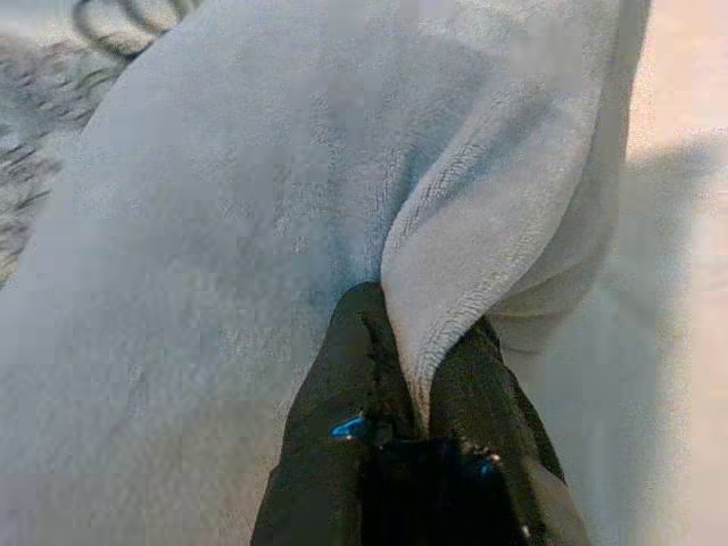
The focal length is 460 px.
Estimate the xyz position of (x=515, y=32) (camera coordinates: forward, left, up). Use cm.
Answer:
(10.3, -3.4, 5.3)

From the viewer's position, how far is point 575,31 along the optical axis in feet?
0.353

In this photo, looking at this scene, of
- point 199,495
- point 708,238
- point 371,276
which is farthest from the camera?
point 708,238

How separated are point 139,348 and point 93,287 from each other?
0.016 meters

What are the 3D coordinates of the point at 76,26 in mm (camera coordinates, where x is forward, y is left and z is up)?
(342, 213, 181)

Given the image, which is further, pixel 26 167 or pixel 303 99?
pixel 26 167

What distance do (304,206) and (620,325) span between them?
0.229 meters

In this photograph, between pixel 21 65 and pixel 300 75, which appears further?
pixel 21 65

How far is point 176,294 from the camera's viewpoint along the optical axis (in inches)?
3.54

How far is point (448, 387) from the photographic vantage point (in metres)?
0.064

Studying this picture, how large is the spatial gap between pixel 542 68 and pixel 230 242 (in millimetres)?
77

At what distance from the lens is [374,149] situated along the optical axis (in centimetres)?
10.0

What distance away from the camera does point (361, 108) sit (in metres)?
0.102

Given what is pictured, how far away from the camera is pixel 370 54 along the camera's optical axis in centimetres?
10.4

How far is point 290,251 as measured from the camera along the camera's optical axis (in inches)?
3.85

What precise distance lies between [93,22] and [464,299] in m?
0.402

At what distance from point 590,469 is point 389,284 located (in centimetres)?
19.7

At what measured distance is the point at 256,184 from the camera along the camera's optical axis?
100 millimetres

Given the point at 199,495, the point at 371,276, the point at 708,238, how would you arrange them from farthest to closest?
the point at 708,238 > the point at 371,276 > the point at 199,495

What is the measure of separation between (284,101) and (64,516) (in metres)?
0.087

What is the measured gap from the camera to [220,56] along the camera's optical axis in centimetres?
11.0

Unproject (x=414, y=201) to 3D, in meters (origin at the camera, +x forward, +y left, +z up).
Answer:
(0.092, -0.010, 0.014)
